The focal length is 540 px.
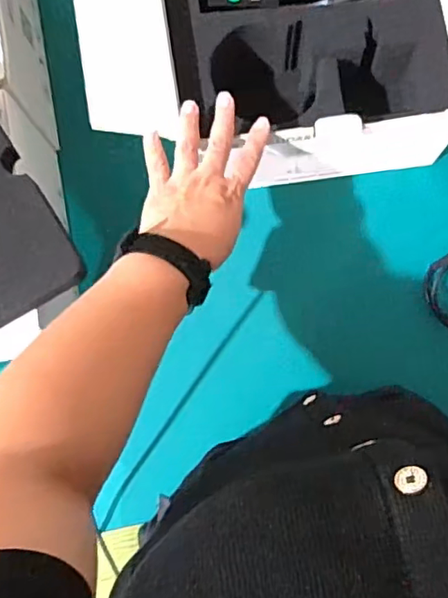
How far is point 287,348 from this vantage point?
0.561 meters

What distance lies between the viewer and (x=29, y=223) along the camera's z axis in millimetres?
435

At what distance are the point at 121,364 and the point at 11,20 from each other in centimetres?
36.8

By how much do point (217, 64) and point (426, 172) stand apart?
24.9cm

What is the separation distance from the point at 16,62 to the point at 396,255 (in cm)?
41.0

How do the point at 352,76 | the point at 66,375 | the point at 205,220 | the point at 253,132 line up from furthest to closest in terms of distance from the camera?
the point at 352,76 > the point at 253,132 > the point at 205,220 > the point at 66,375

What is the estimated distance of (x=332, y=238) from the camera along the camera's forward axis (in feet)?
1.927

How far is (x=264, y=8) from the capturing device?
0.519 m

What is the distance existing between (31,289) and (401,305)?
37.2 centimetres

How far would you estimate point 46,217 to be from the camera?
0.437m

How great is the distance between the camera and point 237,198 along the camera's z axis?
0.436m

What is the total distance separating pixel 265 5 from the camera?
52.0cm

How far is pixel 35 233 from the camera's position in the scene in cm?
43.6

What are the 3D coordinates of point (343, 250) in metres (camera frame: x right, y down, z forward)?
(0.136, -0.053, 0.587)

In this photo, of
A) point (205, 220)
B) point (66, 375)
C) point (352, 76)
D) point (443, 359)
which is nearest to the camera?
point (66, 375)

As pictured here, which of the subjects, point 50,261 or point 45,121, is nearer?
point 50,261

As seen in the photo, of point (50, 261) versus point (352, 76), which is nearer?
point (50, 261)

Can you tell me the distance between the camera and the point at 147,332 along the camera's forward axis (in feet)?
1.132

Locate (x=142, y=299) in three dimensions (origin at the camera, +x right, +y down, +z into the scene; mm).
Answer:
(-47, 1, 340)

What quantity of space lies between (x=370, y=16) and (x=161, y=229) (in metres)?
0.310

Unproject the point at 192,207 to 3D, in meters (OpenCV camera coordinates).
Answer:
(-0.020, -0.067, 0.413)

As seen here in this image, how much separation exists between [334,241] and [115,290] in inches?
12.77
